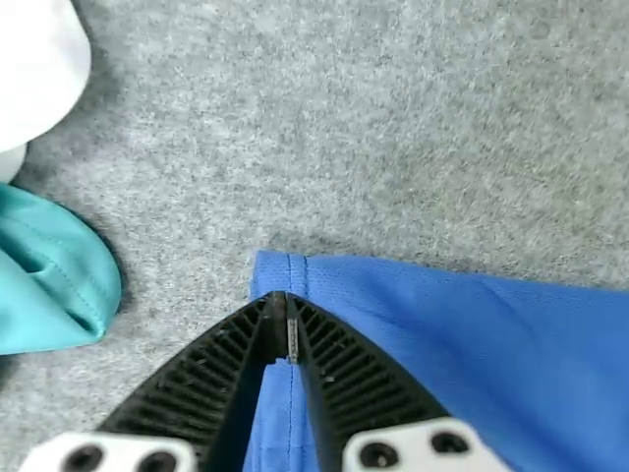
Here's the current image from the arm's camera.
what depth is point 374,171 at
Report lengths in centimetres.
approximately 16.2 cm
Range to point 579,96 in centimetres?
approximately 15.7 cm
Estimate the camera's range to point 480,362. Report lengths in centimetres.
approximately 16.6 cm
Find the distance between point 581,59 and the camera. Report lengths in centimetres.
approximately 15.4 cm
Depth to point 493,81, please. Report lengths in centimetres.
approximately 15.5 cm
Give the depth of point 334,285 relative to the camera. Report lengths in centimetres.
approximately 15.5 cm
